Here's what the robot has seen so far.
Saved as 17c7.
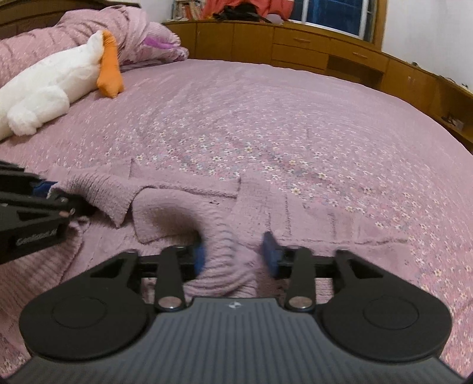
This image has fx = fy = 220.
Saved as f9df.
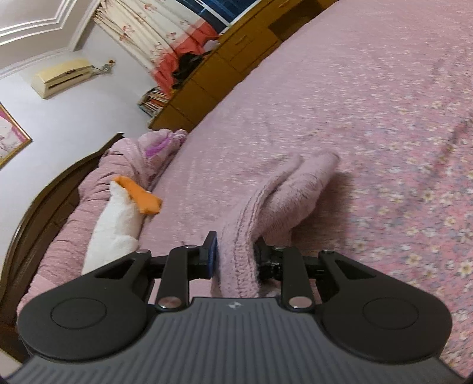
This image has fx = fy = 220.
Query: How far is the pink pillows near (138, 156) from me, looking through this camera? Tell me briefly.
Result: That's 47.3 inches.
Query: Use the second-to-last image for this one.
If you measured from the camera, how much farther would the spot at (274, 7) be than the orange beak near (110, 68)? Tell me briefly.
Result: It's 48.4 inches farther away.
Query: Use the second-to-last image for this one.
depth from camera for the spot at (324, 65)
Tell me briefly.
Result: I'd estimate 69.7 inches.
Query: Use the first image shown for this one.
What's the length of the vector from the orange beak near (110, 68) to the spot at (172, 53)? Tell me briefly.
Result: Best guess: 28.4 inches.
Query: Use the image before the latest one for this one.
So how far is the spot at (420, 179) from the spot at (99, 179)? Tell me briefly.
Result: It's about 18.0 inches.
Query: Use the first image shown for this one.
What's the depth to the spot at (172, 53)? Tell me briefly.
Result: The camera is 44.3 inches from the spot at (172, 53).
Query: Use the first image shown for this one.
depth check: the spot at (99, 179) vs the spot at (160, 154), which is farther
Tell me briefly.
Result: Probably the spot at (160, 154).
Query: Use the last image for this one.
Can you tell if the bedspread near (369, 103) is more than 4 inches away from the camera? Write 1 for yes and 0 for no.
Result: 1
